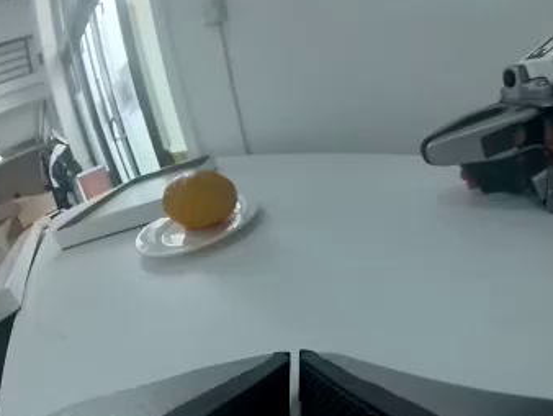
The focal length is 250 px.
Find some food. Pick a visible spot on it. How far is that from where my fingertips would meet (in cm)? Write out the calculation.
Where the fingertips would meet: pixel (301, 344), depth ≈ 11.0 cm
Food: pixel (198, 200), depth ≈ 25.1 cm
Ahead = object depth - fingertip depth = 25.1 - 11.0 = 14.1 cm
Right of the fingertips ≈ -9.8 cm
Down from the fingertips ≈ -8.5 cm
Total distance = sqrt(ahead^2 + right^2 + down^2) = sqrt(14.1^2 + (-9.8)^2 + (-8.5)^2) = 19.2 cm
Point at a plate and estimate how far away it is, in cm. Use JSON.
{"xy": [161, 238], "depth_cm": 27.4}
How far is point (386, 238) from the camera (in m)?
0.19
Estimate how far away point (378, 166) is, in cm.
37.4
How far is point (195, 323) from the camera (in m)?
0.15
